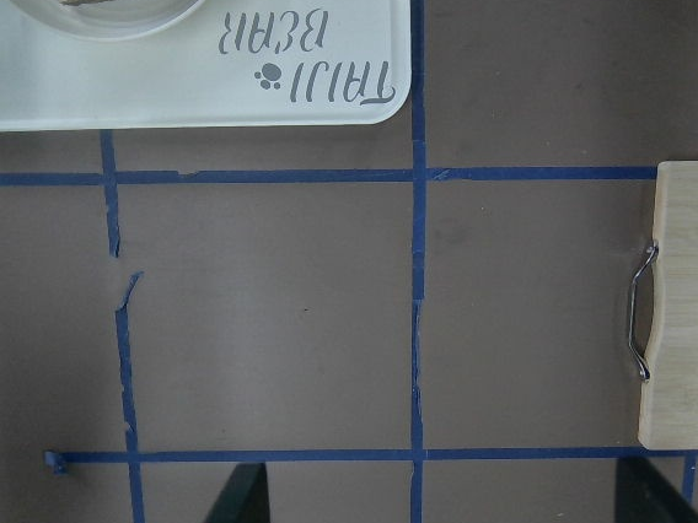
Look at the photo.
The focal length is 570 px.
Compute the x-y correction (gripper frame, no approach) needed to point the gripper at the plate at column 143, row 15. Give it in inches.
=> left 8.0 in and up 8.8 in
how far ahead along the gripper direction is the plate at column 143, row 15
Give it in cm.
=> 28.9 cm
